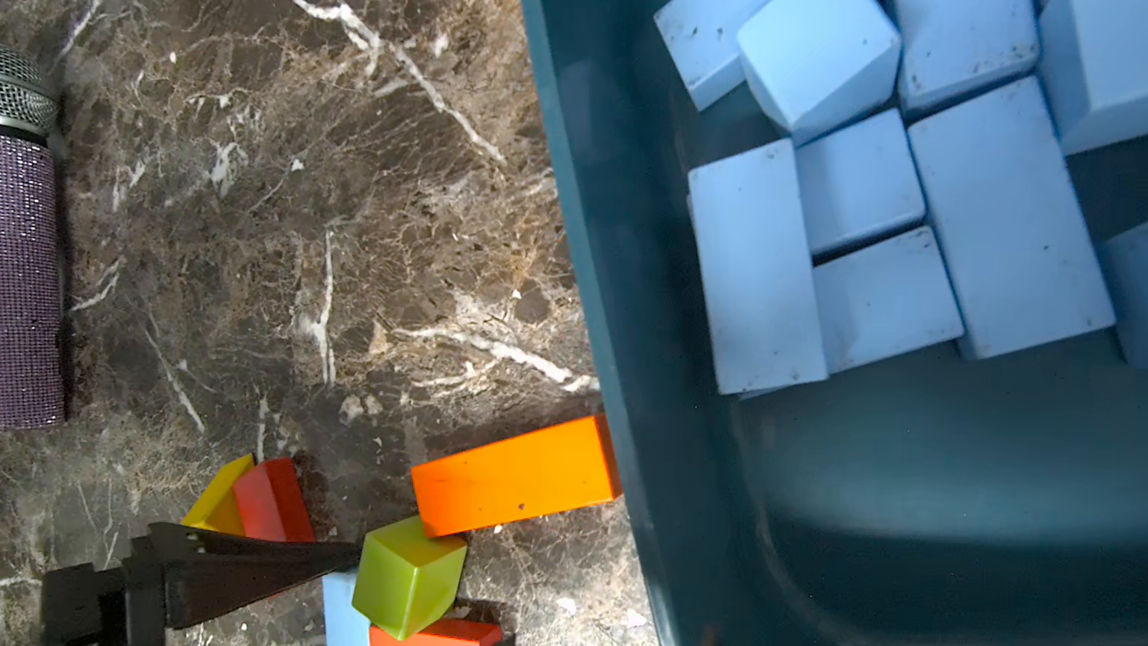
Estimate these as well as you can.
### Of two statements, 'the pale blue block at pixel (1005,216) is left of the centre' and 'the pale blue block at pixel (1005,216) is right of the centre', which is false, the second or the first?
The first

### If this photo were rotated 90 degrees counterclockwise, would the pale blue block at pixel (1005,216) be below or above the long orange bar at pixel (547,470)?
Above

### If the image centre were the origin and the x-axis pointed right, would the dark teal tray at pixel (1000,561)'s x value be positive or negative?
Positive

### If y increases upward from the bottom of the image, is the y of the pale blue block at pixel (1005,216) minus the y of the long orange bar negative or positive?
Positive

